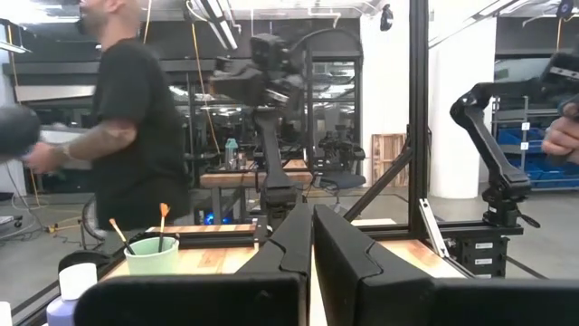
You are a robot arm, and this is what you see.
Q1. What's the camera's distance to the spot at (x=321, y=114)?
(1) 14 feet
(2) 7 feet
A1. (1)

Q2. need distance the spot at (x=354, y=23) to the spot at (x=321, y=114)
(1) 2 feet
(2) 4 feet
A2. (2)

Q3. Can you measure the spot at (x=336, y=78) to the spot at (x=240, y=18)?
(1) 11 feet
(2) 5 feet
A3. (2)

Q4. Is the spot at (x=424, y=74) nearer to the point the photo was taken from than the spot at (x=240, y=18)?
(1) Yes
(2) No
A4. (1)

Q5. Any idea how far the spot at (x=424, y=74) is from the spot at (x=42, y=65)?
(1) 66 feet
(2) 127 feet
(3) 17 feet
(4) 34 feet
A5. (3)

Q6. What distance is the spot at (x=522, y=48) from the camera at?
(1) 13 feet
(2) 28 feet
A6. (1)

